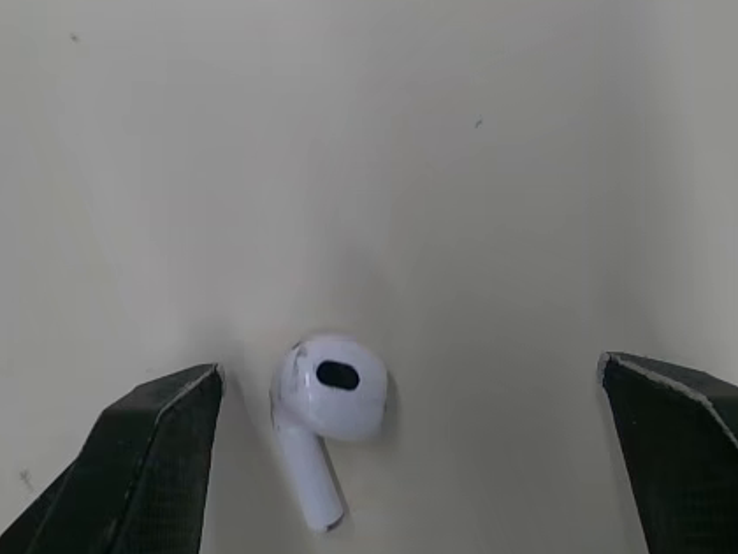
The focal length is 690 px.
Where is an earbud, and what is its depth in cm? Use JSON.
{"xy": [331, 382], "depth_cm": 9.8}
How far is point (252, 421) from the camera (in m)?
0.104
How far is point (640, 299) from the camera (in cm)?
10.5
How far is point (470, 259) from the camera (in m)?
0.103
